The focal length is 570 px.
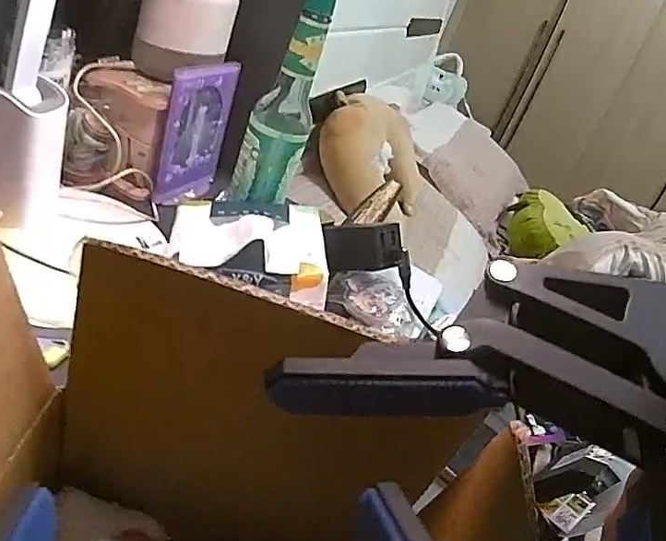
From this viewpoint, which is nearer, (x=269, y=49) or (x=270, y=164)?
(x=270, y=164)

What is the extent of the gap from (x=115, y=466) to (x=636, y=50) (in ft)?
8.91

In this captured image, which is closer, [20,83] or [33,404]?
[33,404]

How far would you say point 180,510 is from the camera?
230mm

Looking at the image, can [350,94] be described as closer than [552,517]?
No

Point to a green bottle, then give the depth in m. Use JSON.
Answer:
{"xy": [284, 126], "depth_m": 0.436}

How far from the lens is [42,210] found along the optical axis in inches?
15.11

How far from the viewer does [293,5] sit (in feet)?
1.66

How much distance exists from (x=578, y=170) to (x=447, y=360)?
2709mm

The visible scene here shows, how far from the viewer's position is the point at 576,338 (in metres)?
0.15

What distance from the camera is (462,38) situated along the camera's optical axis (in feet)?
8.28

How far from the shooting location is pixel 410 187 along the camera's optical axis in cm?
110.0

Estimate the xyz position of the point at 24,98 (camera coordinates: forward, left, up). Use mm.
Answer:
(333, 203, 125)

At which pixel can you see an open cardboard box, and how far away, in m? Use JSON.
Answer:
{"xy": [210, 384], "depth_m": 0.191}

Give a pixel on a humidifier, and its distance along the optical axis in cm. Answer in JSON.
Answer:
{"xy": [187, 16], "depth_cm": 46.2}

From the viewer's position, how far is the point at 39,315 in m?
0.34

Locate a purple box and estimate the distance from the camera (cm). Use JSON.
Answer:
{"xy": [201, 126], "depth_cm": 52.2}

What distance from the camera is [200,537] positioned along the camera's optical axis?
24.1cm

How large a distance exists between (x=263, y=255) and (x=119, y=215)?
0.15 meters

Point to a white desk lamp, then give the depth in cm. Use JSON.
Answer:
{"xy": [26, 154], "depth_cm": 34.3}

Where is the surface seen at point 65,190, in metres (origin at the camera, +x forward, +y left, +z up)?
(0.456, 0.232, 0.076)

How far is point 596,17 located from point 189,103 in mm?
2423
